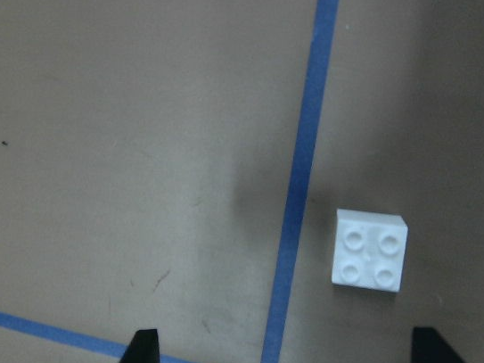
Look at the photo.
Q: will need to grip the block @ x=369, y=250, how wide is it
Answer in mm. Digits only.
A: 32
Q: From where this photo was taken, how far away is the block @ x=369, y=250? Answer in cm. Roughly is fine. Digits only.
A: 20
